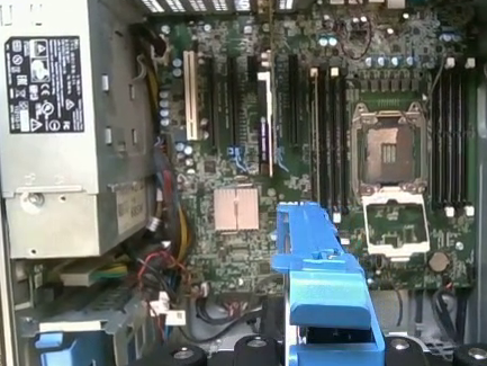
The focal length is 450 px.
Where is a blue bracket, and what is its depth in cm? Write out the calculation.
Position in the image: (330, 297)
Endpoints: (289, 322), (374, 310)
Size in pixels = sqrt((374 - 289)^2 + (322 - 310)^2) = 86 px
Real size ≈ 2.1 cm
Distance = focal length * real size / size in pixels = 450 * 2.1 / 86 = 11.0 cm
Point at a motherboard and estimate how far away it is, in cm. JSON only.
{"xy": [340, 106], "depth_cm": 45.1}
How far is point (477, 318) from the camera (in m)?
0.477
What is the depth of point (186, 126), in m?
0.451
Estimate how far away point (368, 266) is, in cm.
46.7
